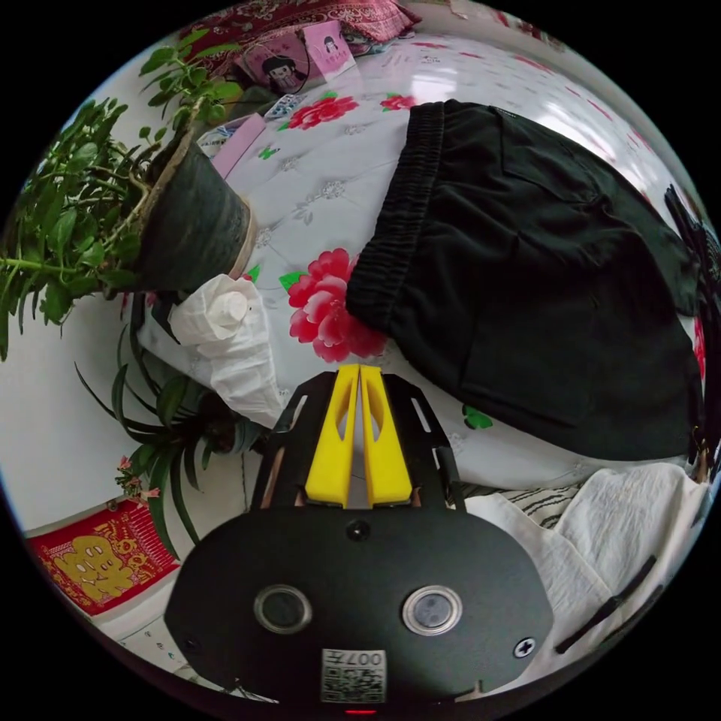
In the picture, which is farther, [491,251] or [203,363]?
[203,363]

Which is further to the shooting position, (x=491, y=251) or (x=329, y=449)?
(x=491, y=251)

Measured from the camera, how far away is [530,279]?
11.9cm

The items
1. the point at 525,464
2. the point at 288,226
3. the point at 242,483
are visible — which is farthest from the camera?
the point at 242,483

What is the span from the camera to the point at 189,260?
14.9 centimetres

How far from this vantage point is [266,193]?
0.687ft

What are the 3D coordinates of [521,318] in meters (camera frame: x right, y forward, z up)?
(0.118, 0.128, 0.036)

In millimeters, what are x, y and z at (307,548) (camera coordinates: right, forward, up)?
(-14, 41, -47)

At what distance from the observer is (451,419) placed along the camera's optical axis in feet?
0.557

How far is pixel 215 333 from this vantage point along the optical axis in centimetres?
18.3

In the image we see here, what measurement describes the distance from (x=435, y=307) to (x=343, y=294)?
0.088m

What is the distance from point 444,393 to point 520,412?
0.066 metres

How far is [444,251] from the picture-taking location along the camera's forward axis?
140 mm

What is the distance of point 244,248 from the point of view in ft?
0.653

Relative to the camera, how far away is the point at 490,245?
13.0cm

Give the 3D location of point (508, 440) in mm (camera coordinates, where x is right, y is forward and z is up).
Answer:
(132, 157, -66)

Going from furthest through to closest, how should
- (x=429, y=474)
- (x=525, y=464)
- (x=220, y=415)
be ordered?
1. (x=220, y=415)
2. (x=525, y=464)
3. (x=429, y=474)

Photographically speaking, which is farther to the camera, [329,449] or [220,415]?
[220,415]

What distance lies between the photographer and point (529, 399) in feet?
0.429

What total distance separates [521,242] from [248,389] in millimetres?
289

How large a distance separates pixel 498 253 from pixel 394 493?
170 millimetres

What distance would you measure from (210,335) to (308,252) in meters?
0.134

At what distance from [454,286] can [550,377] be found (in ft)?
0.337
